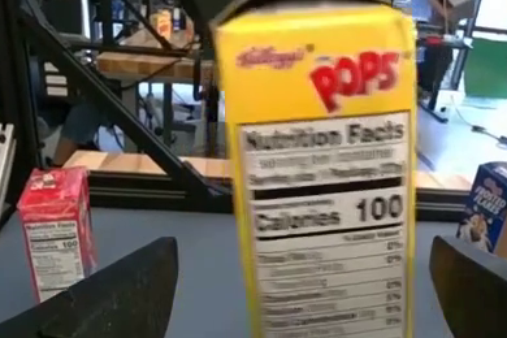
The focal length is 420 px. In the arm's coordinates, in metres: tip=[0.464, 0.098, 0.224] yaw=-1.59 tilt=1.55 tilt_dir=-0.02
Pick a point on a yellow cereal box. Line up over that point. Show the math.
Yellow cereal box: pixel (316, 44)
Spot straight below the gripper: (313, 258)
Error right in the picture ≈ -0.006 m
Error up in the picture ≈ -0.005 m (measured in the arm's xy plane; from this camera angle, the point appears above the landing spot)
Picture right, in the arm's axes = (cos(yaw), sin(yaw)) = (cos(-1.59), sin(-1.59)) = (-0.019, -1.000)
Picture up, in the arm's axes = (-sin(yaw), cos(yaw)) = (1.000, -0.019)
Move = error right · picture right + error up · picture up = -0.006 · (-0.019, -1.000) + (-0.005) · (1.000, -0.019) = (-0.005, 0.006) m
Goal = tip + move = (0.464, 0.098) + (-0.005, 0.006) = (0.459, 0.104) m
Distance to move = √((-0.005)² + 0.006²) = 0.008 m
Lined up before the move (within 0.02 m)? 0.008 < 0.02, so yes
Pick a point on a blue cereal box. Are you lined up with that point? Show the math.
Blue cereal box: pixel (498, 178)
Spot straight below the gripper: (313, 258)
Error right in the picture ≈ 0.239 m
Error up in the picture ≈ 0.326 m
Picture right, in the arm's axes = (cos(yaw), sin(yaw)) = (cos(-1.59), sin(-1.59)) = (-0.019, -1.000)
Picture up, in the arm's axes = (-sin(yaw), cos(yaw)) = (1.000, -0.019)
Move = error right · picture right + error up · picture up = 0.239 · (-0.019, -1.000) + 0.326 · (1.000, -0.019) = (0.321, -0.245) m
Goal = tip + move = (0.464, 0.098) + (0.321, -0.245) = (0.785, -0.147) m
Distance to move = √(0.321² + (-0.245)²) = 0.404 m
Lined up (within 0.02 m)? 0.404 ≥ 0.02, so no
